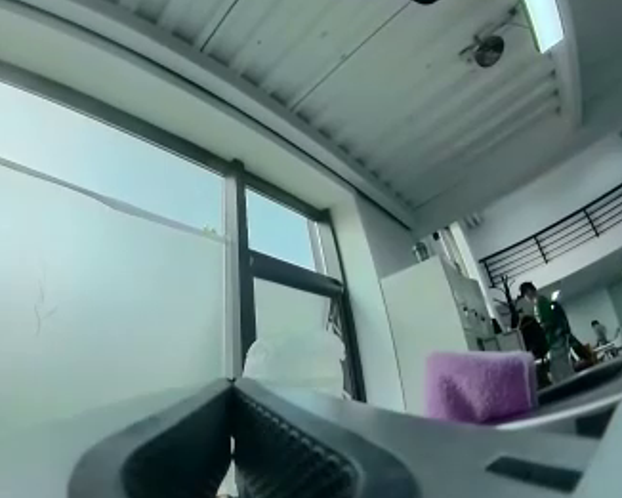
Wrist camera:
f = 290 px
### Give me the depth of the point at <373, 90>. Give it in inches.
70.4 inches

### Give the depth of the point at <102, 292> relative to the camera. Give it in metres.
0.895 metres

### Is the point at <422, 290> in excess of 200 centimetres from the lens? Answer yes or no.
no

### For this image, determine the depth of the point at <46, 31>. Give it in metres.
0.739 metres

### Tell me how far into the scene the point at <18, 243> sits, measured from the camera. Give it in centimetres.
69.0 centimetres

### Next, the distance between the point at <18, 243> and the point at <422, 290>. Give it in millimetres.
1987 millimetres

